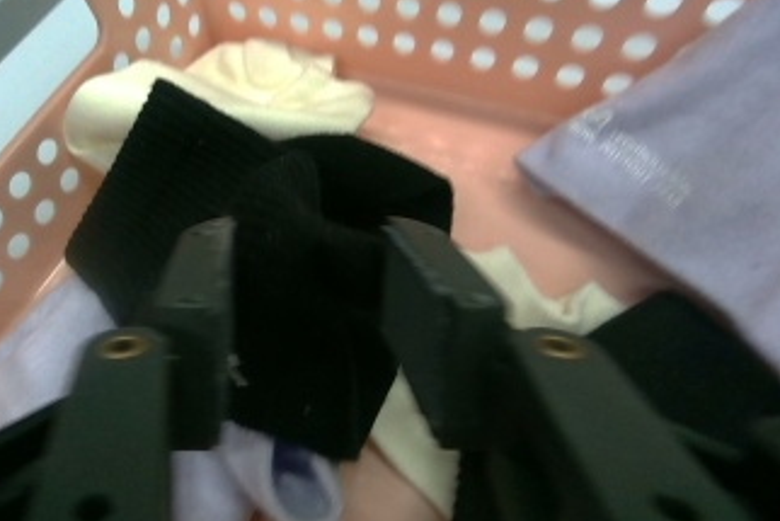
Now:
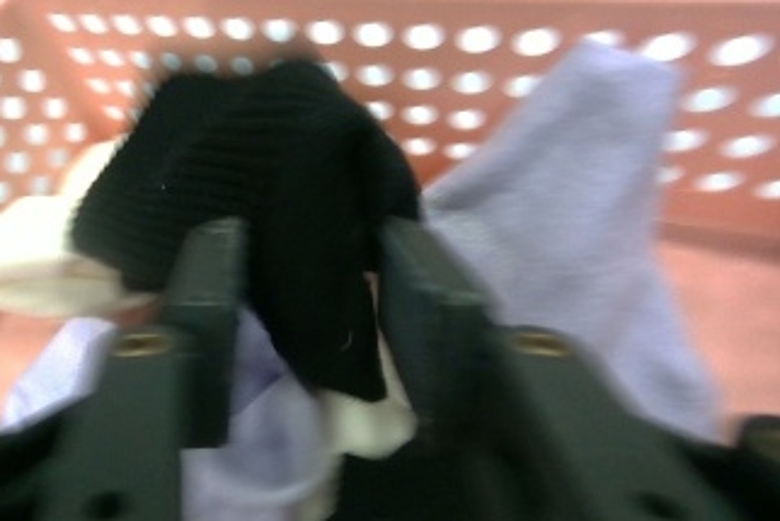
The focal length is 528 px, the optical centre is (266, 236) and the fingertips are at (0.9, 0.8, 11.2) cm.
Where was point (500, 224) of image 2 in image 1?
[671, 149]
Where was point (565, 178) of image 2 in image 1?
[770, 99]
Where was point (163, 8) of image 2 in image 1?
out of view
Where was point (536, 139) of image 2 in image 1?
[736, 57]
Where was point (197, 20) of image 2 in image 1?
out of view
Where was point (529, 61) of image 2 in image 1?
out of view
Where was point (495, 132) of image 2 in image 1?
[681, 49]
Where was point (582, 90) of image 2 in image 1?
out of view
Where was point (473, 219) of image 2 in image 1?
[639, 144]
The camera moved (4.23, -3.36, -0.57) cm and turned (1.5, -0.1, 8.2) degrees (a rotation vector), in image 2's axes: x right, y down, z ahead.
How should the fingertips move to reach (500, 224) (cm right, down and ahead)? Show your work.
Match in image 1: (671, 149)
Lens distortion: small
With the camera's turn undone = (671, 149) rotated by (-1.5, 0.1, -8.2) degrees = (655, 106)
Parallax in x = 655 - 500 = 155 px
Pixels from centre = 655 - 266 = 389 px
Depth = (focal length · move right - pixels from centre · move ahead) / parallax = (528 · 4.23 - 389 · (-0.57)) / 155 = (2233.44 - (-221.73)) / 155 = 2455.17 / 155 = 15.8 cm
Right of the camera = (x - centre x) · depth / focal length = (500 - 266) · 15.8 / 528 = 7.0 cm
Down from the camera = (y - centre y) · depth / focal length = (224 - 236) · 15.8 / 528 = -0.4 cm
From the fingertips = (right, down, depth) - fingertips = (7.0, -0.4, 15.8) - (0.9, 0.8, 11.2) = (6.1, -1.2, 4.6) cm
If I closed now, would that point be between the fingertips? no
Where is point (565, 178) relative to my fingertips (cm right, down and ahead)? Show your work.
Match in image 1: (770, 99)
Lens distortion: small
With the camera's turn undone = (770, 99) rotated by (-1.5, 0.1, -8.2) degrees = (744, 44)
Parallax in x = 744 - 565 = 179 px
Pixels from centre = 744 - 266 = 478 px
Depth = (focal length · move right - pixels from centre · move ahead) / parallax = (528 · 4.23 - 478 · (-0.57)) / 179 = (2233.44 - (-272.46)) / 179 = 2505.9 / 179 = 14.0 cm
Right of the camera = (x - centre x) · depth / focal length = (565 - 266) · 14.0 / 528 = 7.9 cm
Down from the camera = (y - centre y) · depth / focal length = (178 - 236) · 14.0 / 528 = -1.5 cm
From the fingertips = (right, down, depth) - fingertips = (7.9, -1.5, 14.0) - (0.9, 0.8, 11.2) = (7.0, -2.3, 2.8) cm
If I closed now, would that point be between the fingertips? no
